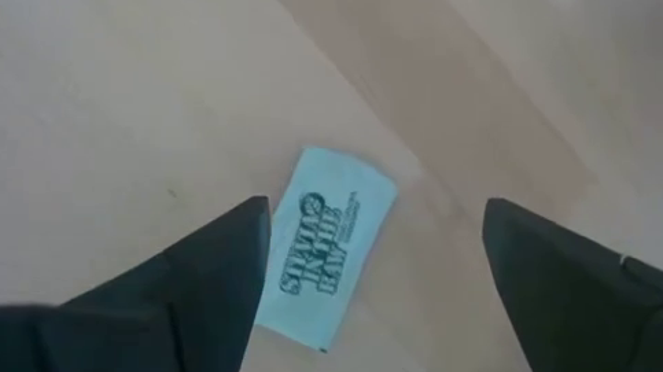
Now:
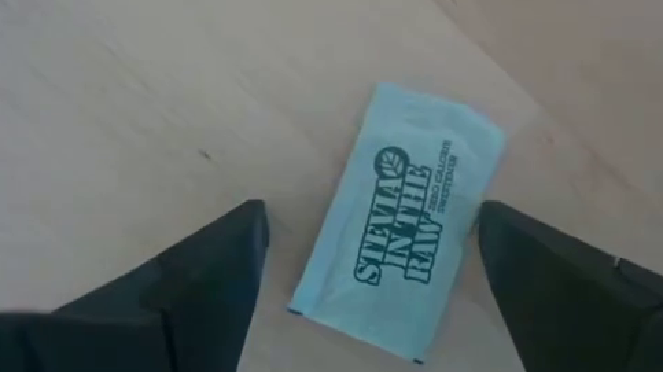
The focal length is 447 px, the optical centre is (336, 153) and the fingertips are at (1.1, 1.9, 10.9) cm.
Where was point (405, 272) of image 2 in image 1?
[317, 285]
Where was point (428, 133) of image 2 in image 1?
[341, 184]
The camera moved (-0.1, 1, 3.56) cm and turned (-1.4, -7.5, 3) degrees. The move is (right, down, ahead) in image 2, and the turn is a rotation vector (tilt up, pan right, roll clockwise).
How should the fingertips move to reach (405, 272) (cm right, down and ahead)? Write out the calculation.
Match in image 1: (317, 285)
Lens distortion: small
With the camera's turn undone = (317, 285) rotated by (1.4, 7.5, -3) degrees = (382, 273)
Shift in x = 382 - 405 = -23 px
Pixels from centre = 382 - 336 = 46 px
Depth = (focal length * move right - pixels from centre * move ahead) / shift = (447 * (-0.1) - 46 * 3.56) / (-23) = (-44.7 - 163.76) / (-23) = -208.46 / (-23) = 9.1 cm
Right of the camera = (x - centre x) * depth / focal length = (405 - 336) * 9.1 / 447 = 1.4 cm
Down from the camera = (y - centre y) * depth / focal length = (272 - 153) * 9.1 / 447 = 2.4 cm
Offset = (right, down, depth) - fingertips = (1.4, 2.4, 9.1) - (1.1, 1.9, 10.9) = (0.3, 0.5, -1.8) cm
Between the fingers? yes
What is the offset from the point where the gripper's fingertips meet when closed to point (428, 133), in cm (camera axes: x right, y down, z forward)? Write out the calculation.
Match in image 1: (341, 184)
Lens distortion: small
With the camera's turn undone = (341, 184) rotated by (1.4, 7.5, -3) degrees = (401, 171)
Shift in y = 171 - 133 = 38 px
Pixels from centre = 171 - 153 = 18 px
Depth = (focal length * move down - pixels from centre * move ahead) / shift = (447 * 1 - 18 * 3.56) / 38 = (447 - 64.08) / 38 = 382.92 / 38 = 10.1 cm
Right of the camera = (x - centre x) * depth / focal length = (428 - 336) * 10.1 / 447 = 2.1 cm
Down from the camera = (y - centre y) * depth / focal length = (133 - 153) * 10.1 / 447 = -0.5 cm
Offset = (right, down, depth) - fingertips = (2.1, -0.5, 10.1) - (1.1, 1.9, 10.9) = (1.0, -2.4, -0.8) cm
Between the fingers? no
